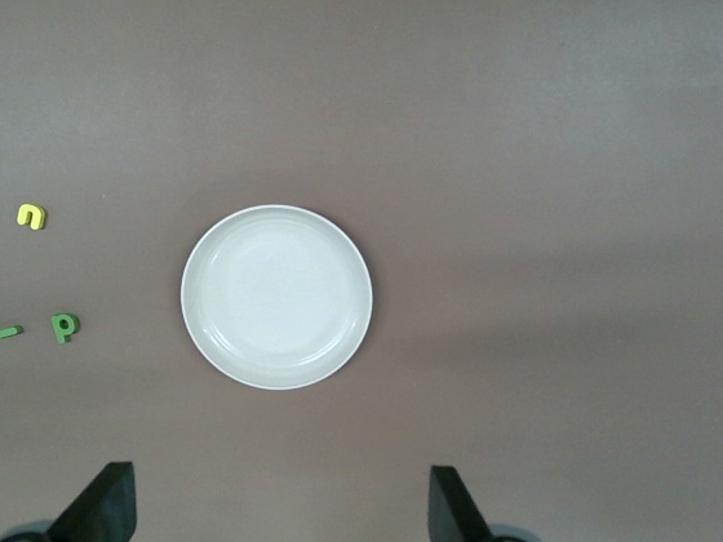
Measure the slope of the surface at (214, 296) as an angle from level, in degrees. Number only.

13

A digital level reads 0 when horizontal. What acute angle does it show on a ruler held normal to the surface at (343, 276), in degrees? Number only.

68

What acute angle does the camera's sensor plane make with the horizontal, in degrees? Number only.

12

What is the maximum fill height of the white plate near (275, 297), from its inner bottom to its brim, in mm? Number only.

18

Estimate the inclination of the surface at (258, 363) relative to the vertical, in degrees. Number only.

70

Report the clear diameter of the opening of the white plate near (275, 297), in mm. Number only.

187

